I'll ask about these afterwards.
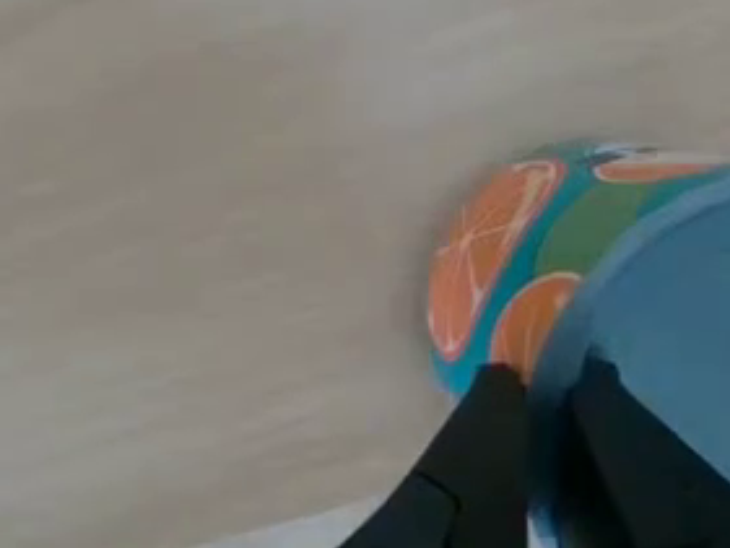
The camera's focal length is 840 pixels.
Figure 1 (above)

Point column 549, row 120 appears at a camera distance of 15.9cm.
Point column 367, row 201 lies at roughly 15.9cm from the camera.
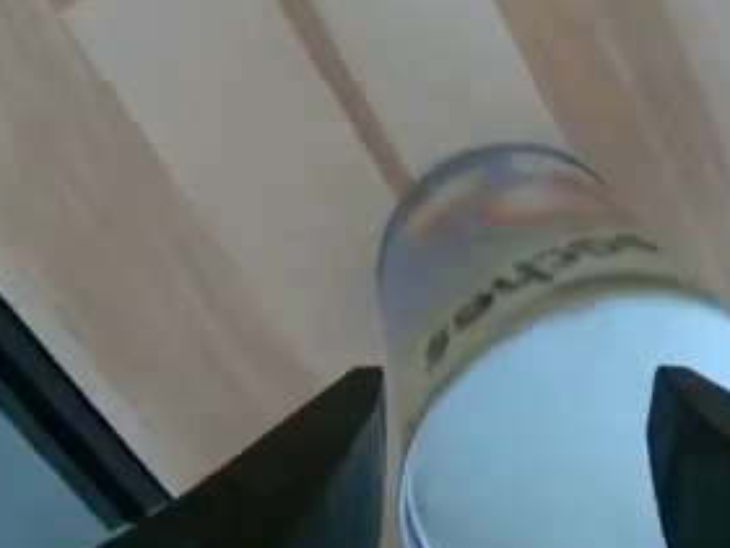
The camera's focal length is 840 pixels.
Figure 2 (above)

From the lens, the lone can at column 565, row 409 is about 12.2cm away.
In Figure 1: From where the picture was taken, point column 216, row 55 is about 15.1cm away.
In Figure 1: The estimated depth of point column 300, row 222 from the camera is 15.8cm.
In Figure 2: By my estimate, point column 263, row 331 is 22.5cm from the camera.
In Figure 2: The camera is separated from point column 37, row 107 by 20.4cm.
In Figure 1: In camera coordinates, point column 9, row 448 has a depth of 16.0cm.
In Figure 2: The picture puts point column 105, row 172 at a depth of 21.0cm.
